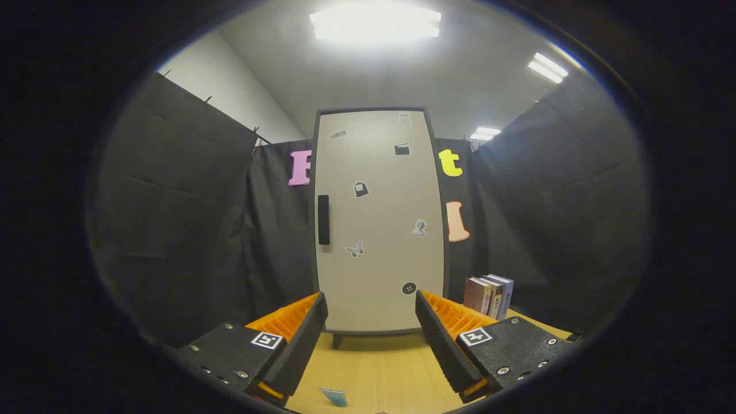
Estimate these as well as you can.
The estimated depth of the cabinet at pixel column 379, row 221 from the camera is 48 centimeters.
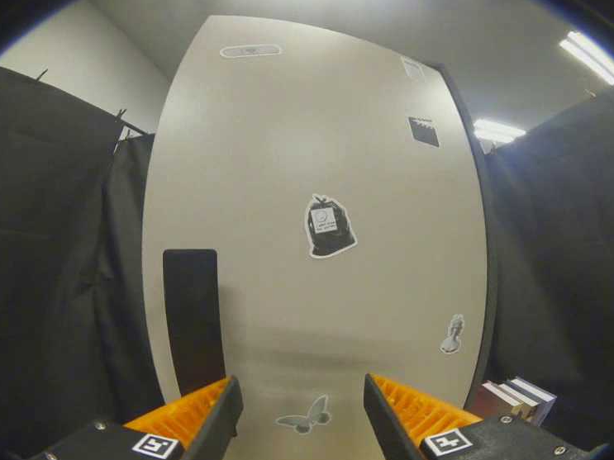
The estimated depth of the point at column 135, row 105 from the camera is 137 centimeters.
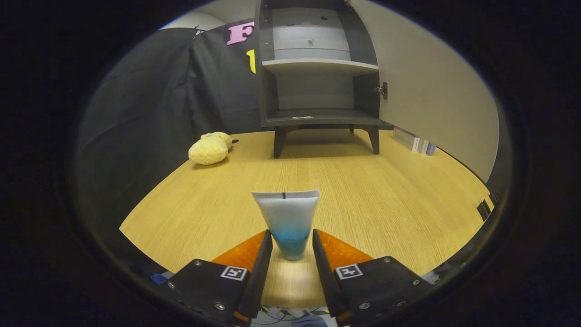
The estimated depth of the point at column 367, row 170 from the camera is 33 centimeters.
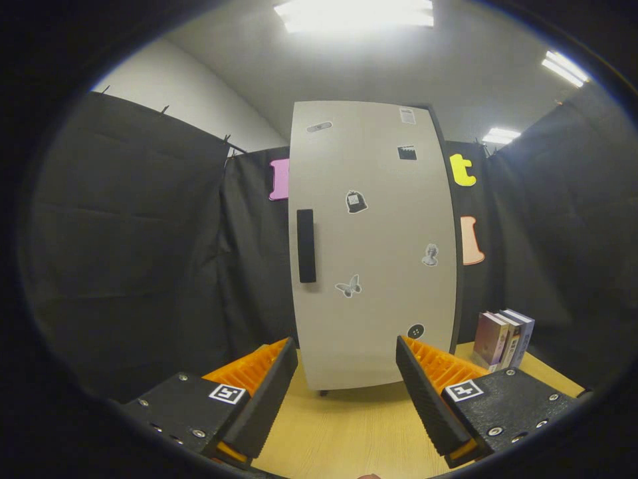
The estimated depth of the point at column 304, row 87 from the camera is 180 centimeters.
